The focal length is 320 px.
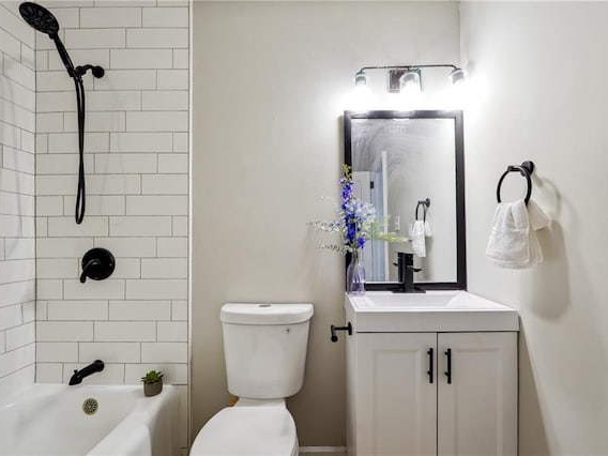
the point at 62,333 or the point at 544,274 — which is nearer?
the point at 544,274

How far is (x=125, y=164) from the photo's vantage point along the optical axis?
64.3 inches

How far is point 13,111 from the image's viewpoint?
1516 mm

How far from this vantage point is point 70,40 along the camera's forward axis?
1647 mm

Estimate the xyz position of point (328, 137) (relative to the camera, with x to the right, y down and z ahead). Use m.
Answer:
(0.13, -0.48, 1.70)

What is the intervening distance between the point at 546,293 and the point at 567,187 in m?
0.36

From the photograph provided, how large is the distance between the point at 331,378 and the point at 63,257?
1485mm

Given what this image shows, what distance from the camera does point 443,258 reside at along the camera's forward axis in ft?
5.45

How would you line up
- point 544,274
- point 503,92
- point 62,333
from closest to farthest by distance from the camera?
point 544,274, point 503,92, point 62,333

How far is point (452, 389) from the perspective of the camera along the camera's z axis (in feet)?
3.88

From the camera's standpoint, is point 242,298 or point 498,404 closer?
point 498,404

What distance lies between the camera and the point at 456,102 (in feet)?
5.43

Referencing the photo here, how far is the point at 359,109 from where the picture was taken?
5.49 ft

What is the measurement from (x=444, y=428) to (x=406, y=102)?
150 cm

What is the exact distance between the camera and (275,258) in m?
1.69

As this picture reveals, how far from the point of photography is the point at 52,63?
1.64 meters

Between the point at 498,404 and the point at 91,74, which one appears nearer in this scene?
the point at 498,404

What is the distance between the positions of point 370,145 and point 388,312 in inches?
35.3

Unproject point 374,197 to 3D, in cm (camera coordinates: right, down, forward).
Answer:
(37, -16, 167)

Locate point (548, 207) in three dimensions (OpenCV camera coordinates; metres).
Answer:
(0.81, -0.07, 1.03)

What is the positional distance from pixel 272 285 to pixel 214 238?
39 centimetres

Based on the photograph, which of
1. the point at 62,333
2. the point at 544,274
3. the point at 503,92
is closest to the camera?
the point at 544,274

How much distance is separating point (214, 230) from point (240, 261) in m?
0.21
